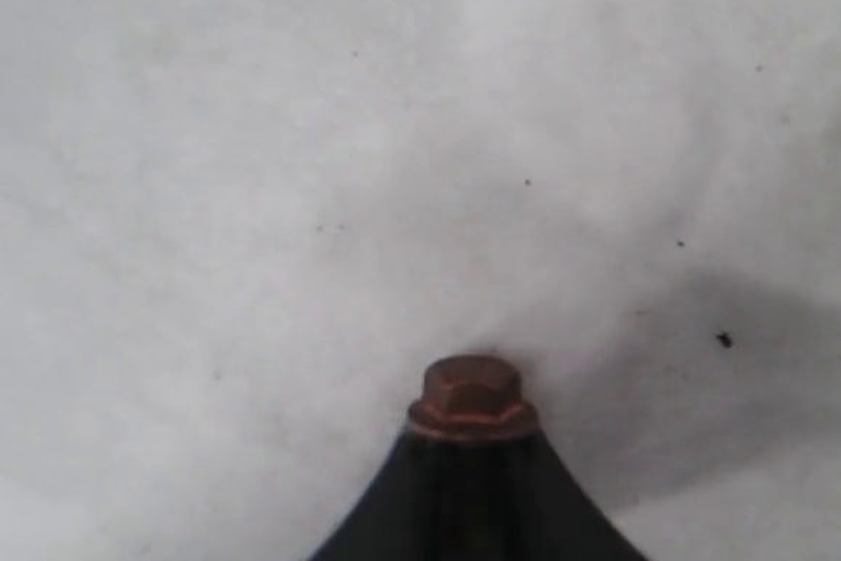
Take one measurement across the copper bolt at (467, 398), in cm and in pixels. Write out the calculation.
Actual size ≈ 1.8 cm
Opposite edges: (419, 398), (526, 398)
Size in pixels = 526 − 419 = 107 px
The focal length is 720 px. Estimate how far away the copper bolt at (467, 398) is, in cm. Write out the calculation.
Distance = focal length × actual size / size in pixels = 720 × 1.8 / 107 = 12.1 cm
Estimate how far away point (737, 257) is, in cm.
12.6
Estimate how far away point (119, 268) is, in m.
0.125
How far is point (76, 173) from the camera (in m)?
0.124
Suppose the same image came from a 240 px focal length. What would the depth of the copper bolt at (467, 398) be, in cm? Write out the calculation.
Distance = focal length × actual size / size in pixels = 240 × 1.8 / 107 = 4.0 cm
